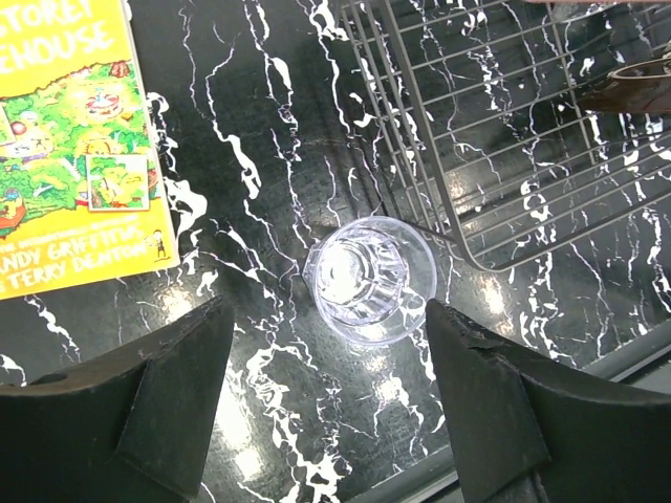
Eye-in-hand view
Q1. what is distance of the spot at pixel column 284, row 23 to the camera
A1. 33.0 centimetres.

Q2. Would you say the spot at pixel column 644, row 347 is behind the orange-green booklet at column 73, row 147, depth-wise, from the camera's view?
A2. Yes.

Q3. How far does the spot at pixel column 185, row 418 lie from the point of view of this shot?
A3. 10.3 centimetres.

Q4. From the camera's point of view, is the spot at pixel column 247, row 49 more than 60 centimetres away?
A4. No.

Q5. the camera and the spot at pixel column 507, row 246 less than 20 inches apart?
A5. Yes.

